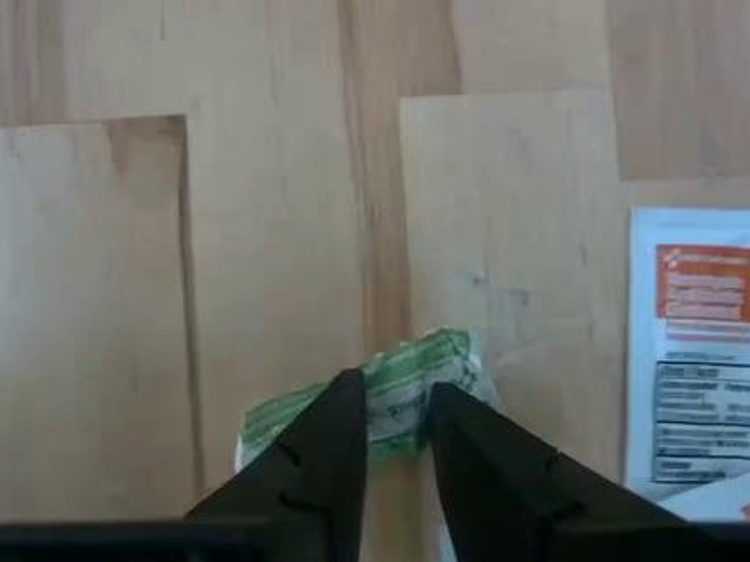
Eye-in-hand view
Prompt: State whether the white packet at column 715, row 256 appears left or right of the gripper.
Response: Going by the photo, right.

Prompt: Seen from my wrist camera, is the white packet at column 715, row 256 above or below my line, and how far? I need it in cm.
Response: Approximately 3 cm up.

Prompt: up or down in the picture so the gripper points at the green-and-white packet at column 434, row 361
Response: Move the hand up.

Prompt: How far does the green-and-white packet at column 434, row 361 lie from the point of view of this shot? I need it in cm.
Response: Looks like 10 cm.

